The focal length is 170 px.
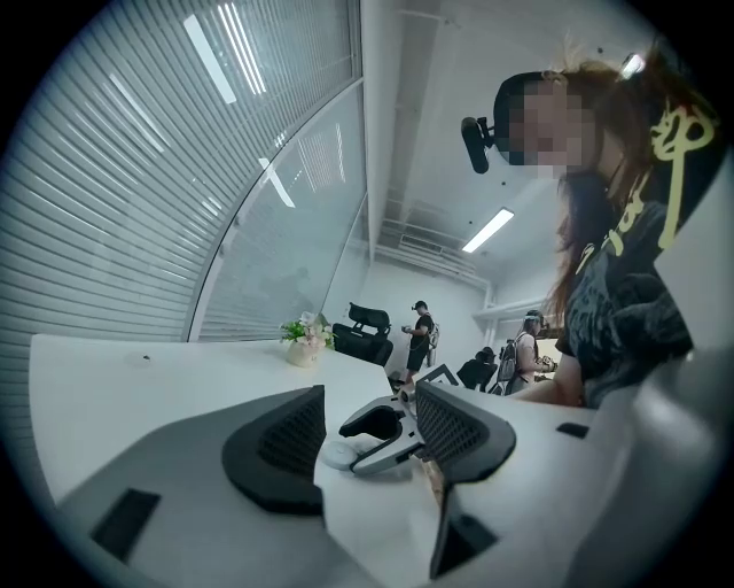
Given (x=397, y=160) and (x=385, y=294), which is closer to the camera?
(x=397, y=160)

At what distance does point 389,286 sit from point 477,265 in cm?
203.5

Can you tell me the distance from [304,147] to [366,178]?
3.796 feet

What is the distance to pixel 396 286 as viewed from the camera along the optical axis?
3624mm

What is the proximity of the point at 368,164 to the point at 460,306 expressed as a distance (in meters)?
3.311

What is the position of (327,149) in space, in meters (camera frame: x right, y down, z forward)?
(-0.212, -0.763, 0.730)

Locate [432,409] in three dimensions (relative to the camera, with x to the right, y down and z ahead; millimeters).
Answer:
(32, 56, 74)

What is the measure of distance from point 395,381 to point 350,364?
2814 mm

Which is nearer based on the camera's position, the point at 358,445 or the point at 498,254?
the point at 358,445

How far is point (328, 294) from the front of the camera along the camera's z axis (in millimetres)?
1479

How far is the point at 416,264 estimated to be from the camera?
11.645ft

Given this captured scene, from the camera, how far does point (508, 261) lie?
301.5 centimetres

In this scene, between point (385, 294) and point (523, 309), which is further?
point (385, 294)

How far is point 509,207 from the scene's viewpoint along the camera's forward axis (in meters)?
2.026

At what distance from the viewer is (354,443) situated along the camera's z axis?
0.247 metres

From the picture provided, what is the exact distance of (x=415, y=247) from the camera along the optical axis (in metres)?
3.399

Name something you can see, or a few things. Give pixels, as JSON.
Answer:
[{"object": "tape measure", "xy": [338, 451]}]

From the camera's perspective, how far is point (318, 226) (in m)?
0.953
